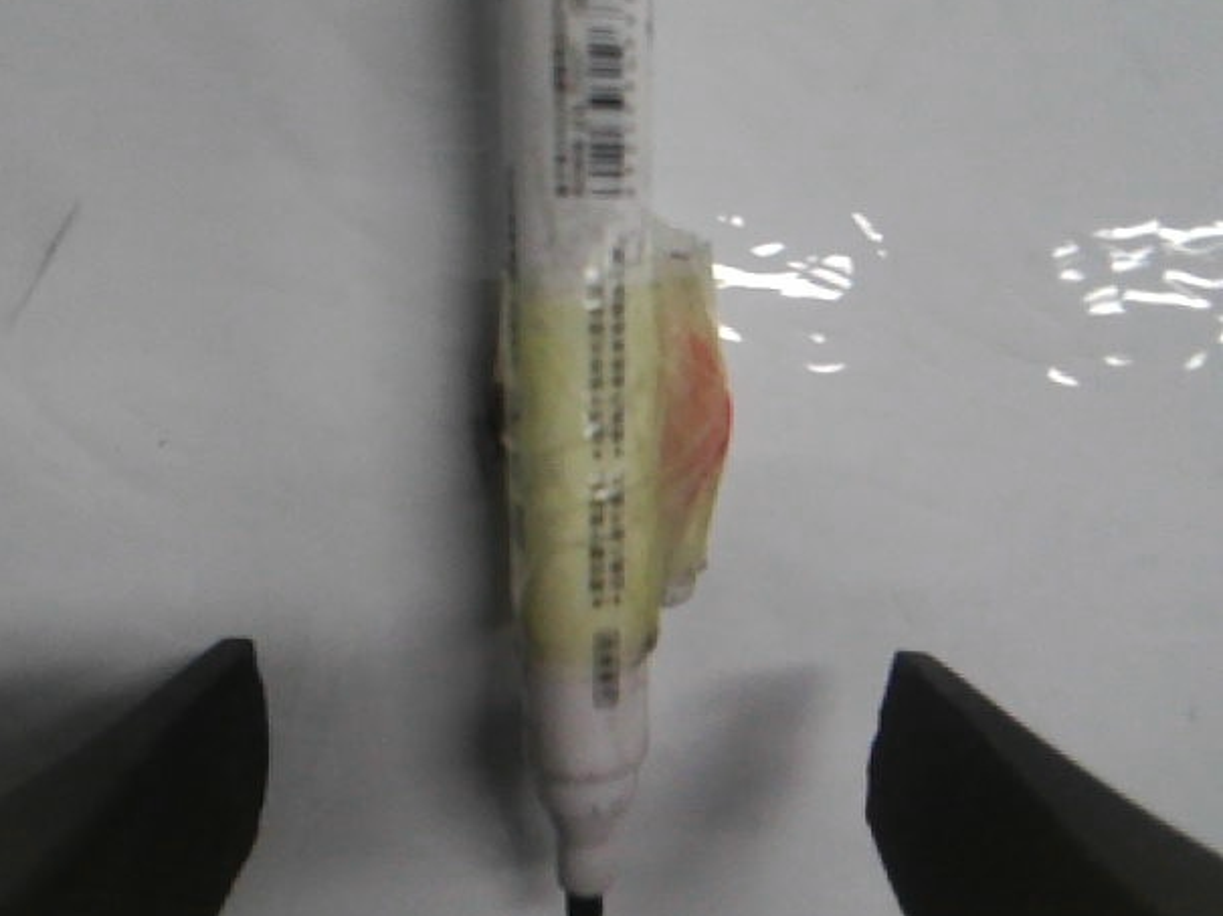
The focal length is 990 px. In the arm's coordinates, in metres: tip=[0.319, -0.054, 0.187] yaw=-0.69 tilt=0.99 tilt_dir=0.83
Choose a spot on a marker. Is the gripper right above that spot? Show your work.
Marker: at (609, 346)
Spot straight below the gripper: (574, 716)
Gap right in the picture ≈ -0.001 m
Gap up in the picture ≈ 0.024 m
Picture right, in the arm's axes = (cos(yaw), sin(yaw)) = (cos(-0.69), sin(-0.69)) = (0.771, -0.637)
Picture up, in the arm's axes = (-sin(yaw), cos(yaw)) = (0.637, 0.771)
Move = gap right × picture right + gap up × picture up = -0.001 × (0.771, -0.637) + 0.024 × (0.637, 0.771) = (0.015, 0.019) m
New position = tip + move = (0.319, -0.054) + (0.015, 0.019) = (0.334, -0.035) m
Distance to move = √(0.015² + 0.019²) = 0.024 m
Lined up (within 0.02 m)? 0.024 ≥ 0.02, so no
